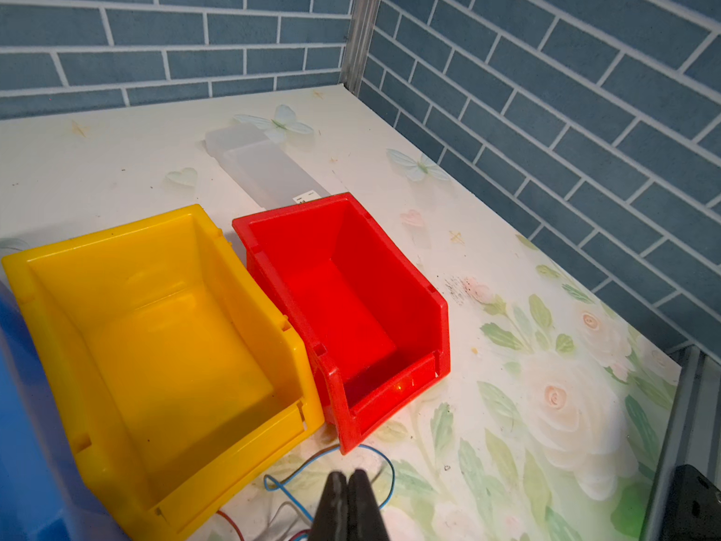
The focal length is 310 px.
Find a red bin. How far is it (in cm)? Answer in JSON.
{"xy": [438, 309], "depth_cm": 24.9}
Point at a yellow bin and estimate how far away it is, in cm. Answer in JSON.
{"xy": [105, 241], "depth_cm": 20.5}
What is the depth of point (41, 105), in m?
0.381
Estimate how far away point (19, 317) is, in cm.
17.0
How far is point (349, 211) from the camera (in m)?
0.295
